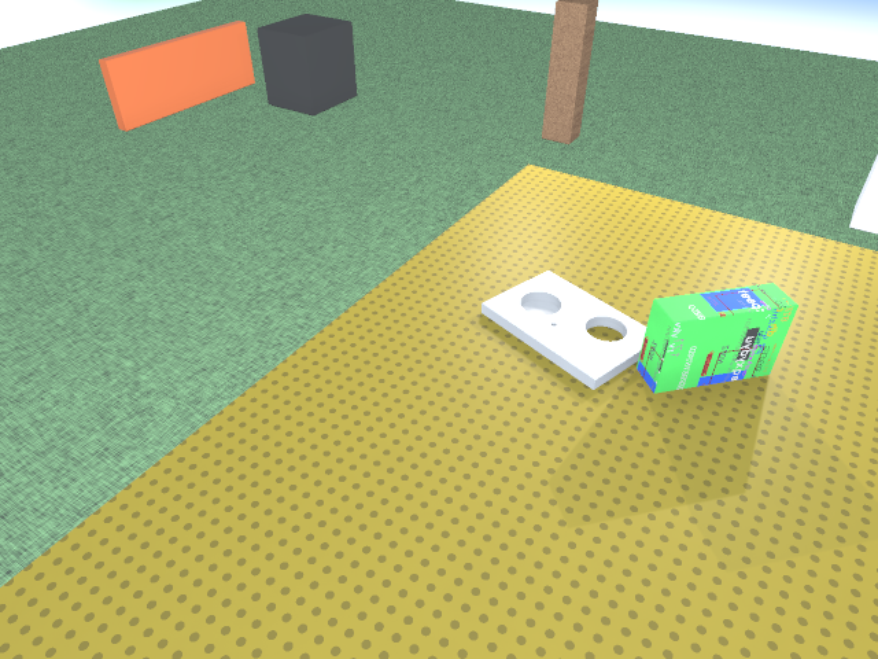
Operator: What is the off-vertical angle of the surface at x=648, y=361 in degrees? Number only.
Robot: 0
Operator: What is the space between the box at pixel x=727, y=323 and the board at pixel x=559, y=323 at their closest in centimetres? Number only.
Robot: 0.6
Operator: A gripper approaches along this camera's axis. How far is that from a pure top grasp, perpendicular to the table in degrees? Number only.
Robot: 52
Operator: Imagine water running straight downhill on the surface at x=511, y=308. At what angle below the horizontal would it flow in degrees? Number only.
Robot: 0
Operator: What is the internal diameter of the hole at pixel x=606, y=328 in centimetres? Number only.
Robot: 4.0
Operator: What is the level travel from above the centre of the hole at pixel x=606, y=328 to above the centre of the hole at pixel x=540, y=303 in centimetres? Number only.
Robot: 7.2
